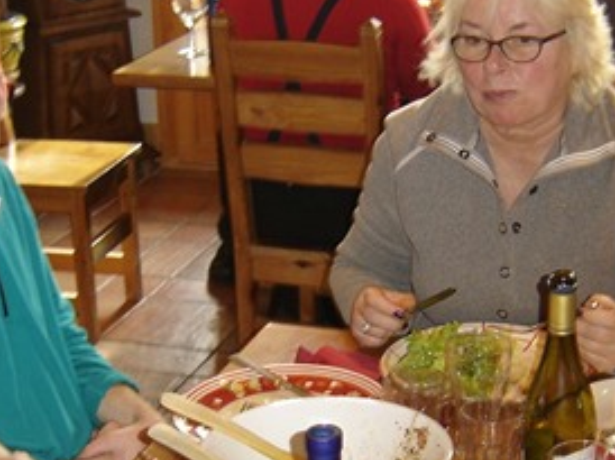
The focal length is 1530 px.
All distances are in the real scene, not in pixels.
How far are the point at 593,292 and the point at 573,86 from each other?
343mm

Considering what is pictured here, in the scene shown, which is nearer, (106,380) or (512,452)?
(512,452)

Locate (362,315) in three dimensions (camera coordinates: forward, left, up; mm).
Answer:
(2364, -85, -132)

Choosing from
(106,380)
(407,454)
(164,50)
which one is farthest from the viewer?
(164,50)

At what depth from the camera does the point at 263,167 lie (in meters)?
3.84

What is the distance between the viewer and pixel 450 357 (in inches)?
82.6

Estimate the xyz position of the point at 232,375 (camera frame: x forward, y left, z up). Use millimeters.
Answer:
(2257, 111, -216)

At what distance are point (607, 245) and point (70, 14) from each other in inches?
145

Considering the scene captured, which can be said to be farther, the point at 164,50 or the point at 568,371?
the point at 164,50

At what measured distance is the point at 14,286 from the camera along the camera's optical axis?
2401mm

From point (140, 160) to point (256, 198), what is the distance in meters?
2.13

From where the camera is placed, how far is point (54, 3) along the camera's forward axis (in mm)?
5728

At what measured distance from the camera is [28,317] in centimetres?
242

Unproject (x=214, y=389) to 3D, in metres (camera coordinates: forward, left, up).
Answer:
(2.22, 0.14, -0.23)

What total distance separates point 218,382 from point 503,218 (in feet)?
1.91

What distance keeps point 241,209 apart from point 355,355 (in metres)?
1.66

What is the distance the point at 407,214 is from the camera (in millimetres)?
2581

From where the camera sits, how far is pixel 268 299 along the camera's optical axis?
4993 millimetres

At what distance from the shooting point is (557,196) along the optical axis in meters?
2.49

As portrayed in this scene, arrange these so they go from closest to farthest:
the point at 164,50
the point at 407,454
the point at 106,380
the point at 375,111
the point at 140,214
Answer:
the point at 407,454, the point at 106,380, the point at 375,111, the point at 164,50, the point at 140,214

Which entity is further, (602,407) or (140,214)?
(140,214)

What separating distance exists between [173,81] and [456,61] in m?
2.04

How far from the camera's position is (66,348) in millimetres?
2513
